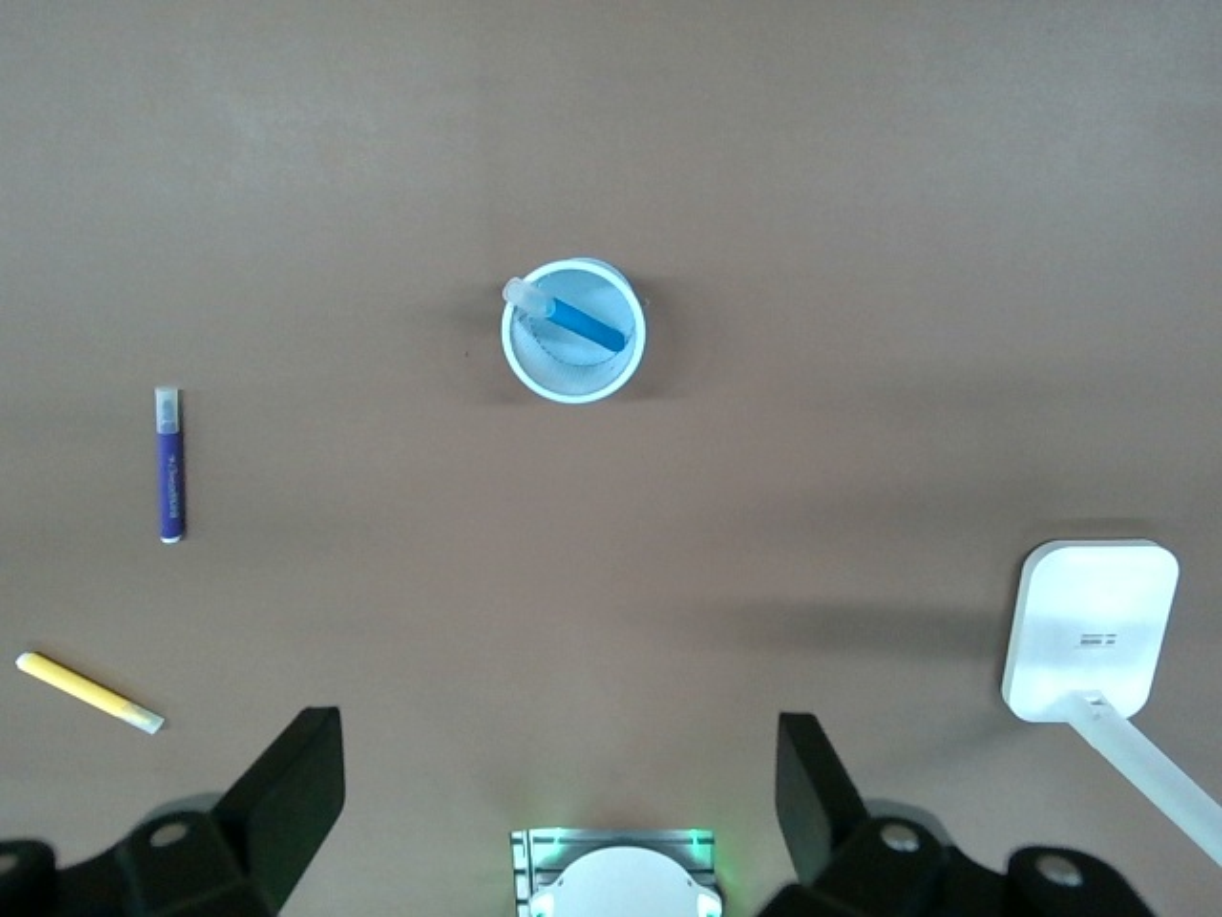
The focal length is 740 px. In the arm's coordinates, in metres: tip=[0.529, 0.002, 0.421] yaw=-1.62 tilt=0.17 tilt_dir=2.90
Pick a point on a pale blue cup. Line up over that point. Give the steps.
Pale blue cup: pixel (573, 398)
Where the gripper would land: (613, 382)
Offset right in the picture ≈ -0.023 m
Offset up in the picture ≈ 0.006 m, ignoring height (the point only appears below the landing spot because of the viewpoint)
Picture right, in the arm's axes = (cos(yaw), sin(yaw)) = (cos(-1.62), sin(-1.62)) = (-0.049, -0.999)
Picture up, in the arm's axes = (-sin(yaw), cos(yaw)) = (0.999, -0.049)
Move = offset right × picture right + offset up × picture up = -0.023 × (-0.049, -0.999) + 0.006 × (0.999, -0.049) = (0.007, 0.023) m
New position = tip + move = (0.529, 0.002) + (0.007, 0.023) = (0.536, 0.025) m
Distance to move = √(0.007² + 0.023²) = 0.024 m
Lined up already (within 0.02 m)? 0.024 ≥ 0.02, so no
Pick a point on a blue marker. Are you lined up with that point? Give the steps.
Blue marker: pixel (583, 321)
Where the gripper would land: (613, 382)
Offset right in the picture ≈ -0.019 m
Offset up in the picture ≈ 0.051 m
Picture right, in the arm's axes = (cos(yaw), sin(yaw)) = (cos(-1.62), sin(-1.62)) = (-0.049, -0.999)
Picture up, in the arm's axes = (-sin(yaw), cos(yaw)) = (0.999, -0.049)
Move = offset right × picture right + offset up × picture up = -0.019 × (-0.049, -0.999) + 0.051 × (0.999, -0.049) = (0.052, 0.016) m
New position = tip + move = (0.529, 0.002) + (0.052, 0.016) = (0.581, 0.018) m
Distance to move = √(0.052² + 0.016²) = 0.054 m
Lined up (within 0.02 m)? 0.054 ≥ 0.02, so no
